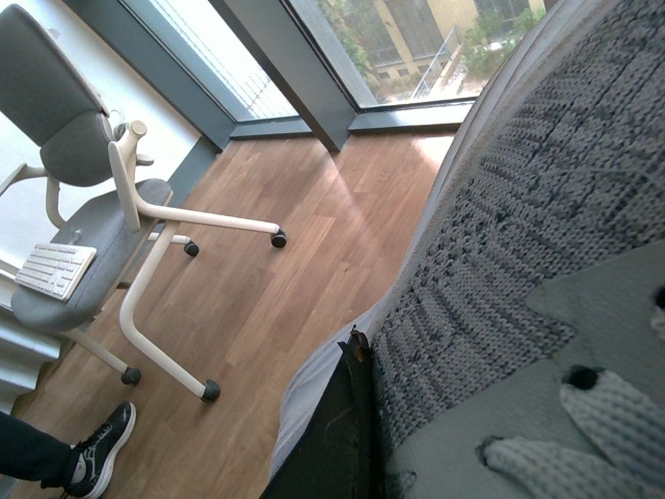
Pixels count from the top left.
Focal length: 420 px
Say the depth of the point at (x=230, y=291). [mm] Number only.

1310

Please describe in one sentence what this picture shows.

The picture shows a tilted view of a room with a wooden floor and large windows, where a keyboard rests on a wheeled chair, a person's foot in a black shoe is visible, and a grey laced shoe appears very close to the camera.

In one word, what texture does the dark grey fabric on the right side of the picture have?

Knitted

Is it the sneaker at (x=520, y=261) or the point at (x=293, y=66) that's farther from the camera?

point at (x=293, y=66)

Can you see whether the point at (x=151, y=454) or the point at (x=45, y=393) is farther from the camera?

point at (x=45, y=393)

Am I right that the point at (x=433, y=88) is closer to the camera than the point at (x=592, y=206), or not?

No

